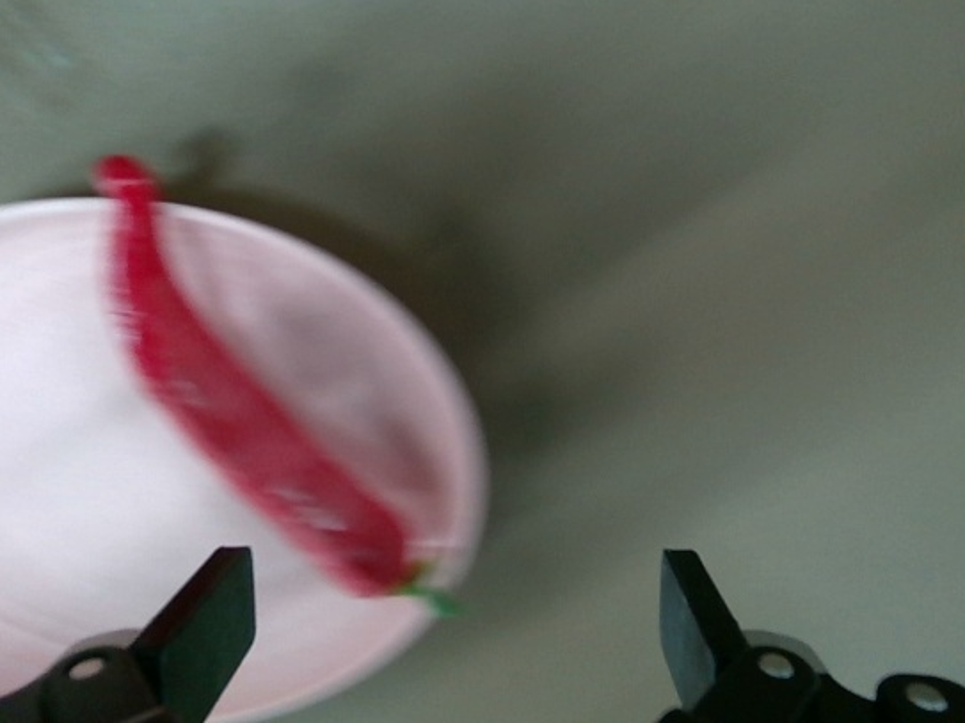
**Work out where to send the fingers, relative to themselves, to reach the pink plate at pixel (36, 476).**
5.6 inches to the left, 0.0 inches up and 2.3 inches forward in the hand's frame.

